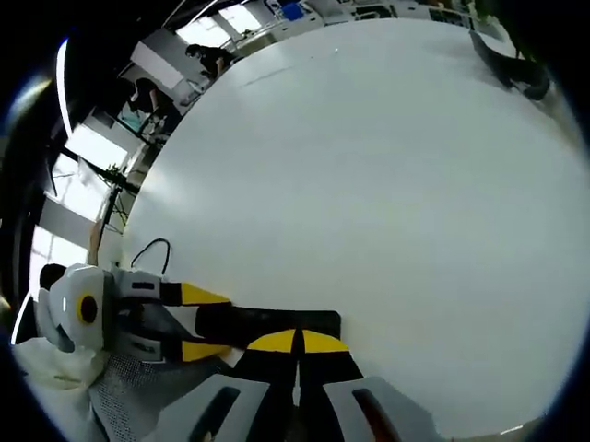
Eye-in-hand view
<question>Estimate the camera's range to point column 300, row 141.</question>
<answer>216 millimeters</answer>
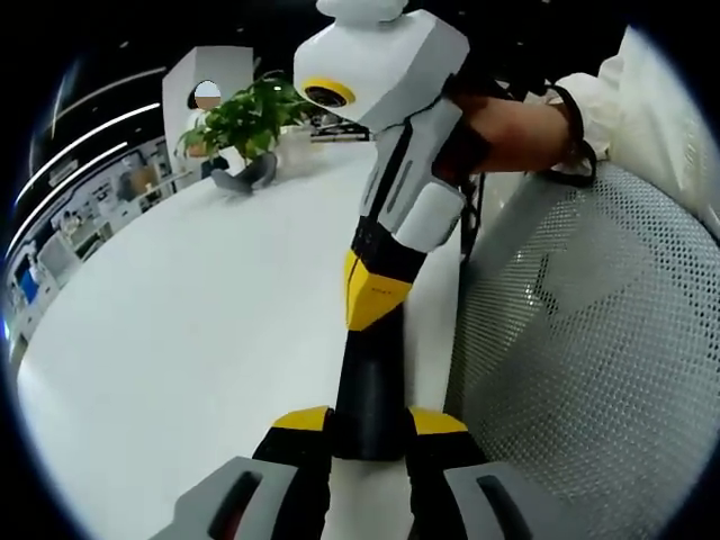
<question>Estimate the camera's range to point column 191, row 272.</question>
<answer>237 millimeters</answer>
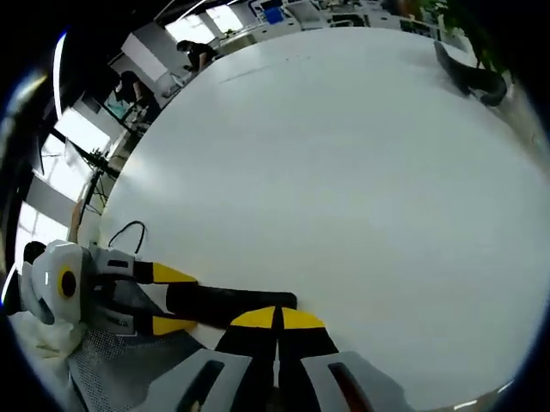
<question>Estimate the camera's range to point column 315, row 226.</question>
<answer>154 millimeters</answer>
